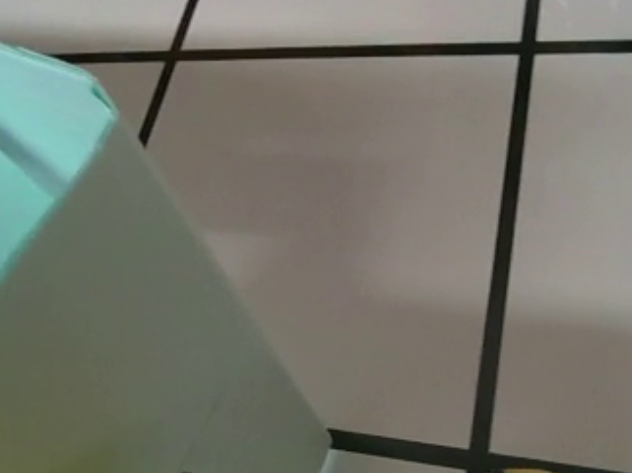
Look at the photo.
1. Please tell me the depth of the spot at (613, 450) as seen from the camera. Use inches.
Estimated at 5.6 inches.
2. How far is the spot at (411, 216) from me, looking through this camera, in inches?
7.0 inches, roughly.
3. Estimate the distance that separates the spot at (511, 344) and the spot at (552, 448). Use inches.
roughly 0.9 inches
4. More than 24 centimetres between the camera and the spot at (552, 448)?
no
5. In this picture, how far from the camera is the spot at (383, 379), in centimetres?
I'd say 16.1 centimetres.
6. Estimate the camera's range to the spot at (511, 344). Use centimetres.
15.6 centimetres or so.
